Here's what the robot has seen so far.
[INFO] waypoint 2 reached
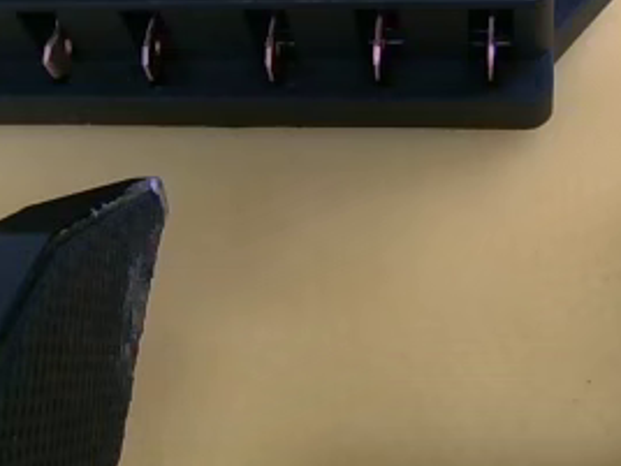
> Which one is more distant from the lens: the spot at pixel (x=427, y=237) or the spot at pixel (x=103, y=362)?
The spot at pixel (x=427, y=237) is more distant.
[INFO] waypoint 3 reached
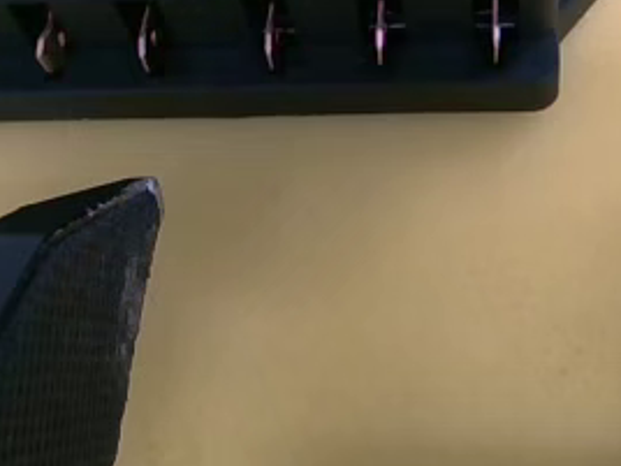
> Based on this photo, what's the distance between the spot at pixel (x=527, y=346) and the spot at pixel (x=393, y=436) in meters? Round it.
~0.02 m
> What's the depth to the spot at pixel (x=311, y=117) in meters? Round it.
Approximately 0.13 m.
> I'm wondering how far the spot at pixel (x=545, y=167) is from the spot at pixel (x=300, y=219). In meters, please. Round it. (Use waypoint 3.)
Straight line: 0.03 m.
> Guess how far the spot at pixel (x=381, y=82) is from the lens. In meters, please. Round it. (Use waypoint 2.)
I'd say 0.12 m.
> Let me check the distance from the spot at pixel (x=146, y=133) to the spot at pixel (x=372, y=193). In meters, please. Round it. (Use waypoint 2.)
Looks like 0.04 m.
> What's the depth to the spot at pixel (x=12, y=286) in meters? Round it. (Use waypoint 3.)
Approximately 0.07 m.
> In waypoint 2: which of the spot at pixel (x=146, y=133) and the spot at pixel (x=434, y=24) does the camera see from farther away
The spot at pixel (x=146, y=133), by depth.
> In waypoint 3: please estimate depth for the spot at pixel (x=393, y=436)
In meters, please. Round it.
0.11 m from the camera.
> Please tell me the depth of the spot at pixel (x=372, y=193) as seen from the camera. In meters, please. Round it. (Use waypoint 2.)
0.13 m.
